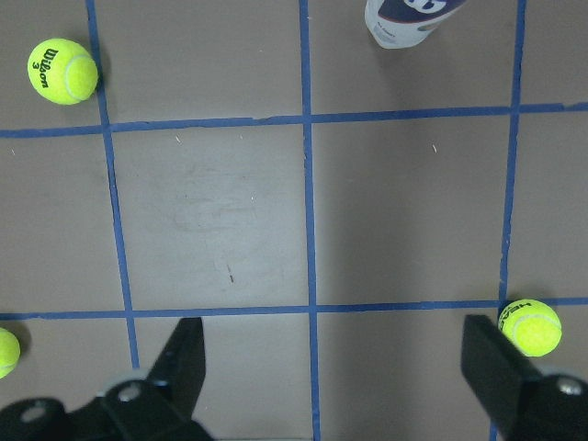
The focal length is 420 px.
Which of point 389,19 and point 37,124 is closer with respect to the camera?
point 389,19

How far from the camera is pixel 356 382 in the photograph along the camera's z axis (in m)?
0.538

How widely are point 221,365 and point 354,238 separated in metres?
0.232

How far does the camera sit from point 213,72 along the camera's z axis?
1.624ft

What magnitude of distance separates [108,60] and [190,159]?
0.484ft

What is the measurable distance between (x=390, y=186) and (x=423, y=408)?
0.287 meters

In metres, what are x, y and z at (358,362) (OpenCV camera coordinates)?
(0.076, 0.180, 0.534)

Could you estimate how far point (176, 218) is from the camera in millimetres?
519

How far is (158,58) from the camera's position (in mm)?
494

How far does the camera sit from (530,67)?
498 mm

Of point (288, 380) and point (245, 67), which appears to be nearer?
point (245, 67)

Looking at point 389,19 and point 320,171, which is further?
point 320,171

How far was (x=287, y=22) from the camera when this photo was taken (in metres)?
0.486

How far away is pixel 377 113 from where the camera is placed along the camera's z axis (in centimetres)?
49.8

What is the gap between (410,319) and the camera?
52.7 cm

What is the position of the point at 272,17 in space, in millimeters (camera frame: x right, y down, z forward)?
(-29, -231, 485)

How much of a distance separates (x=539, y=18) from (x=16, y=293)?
718mm

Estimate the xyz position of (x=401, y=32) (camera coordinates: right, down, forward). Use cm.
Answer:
(10.2, -18.5, 42.0)

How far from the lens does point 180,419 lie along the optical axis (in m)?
0.090

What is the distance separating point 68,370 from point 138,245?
0.190 metres

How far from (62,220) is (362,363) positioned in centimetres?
41.2
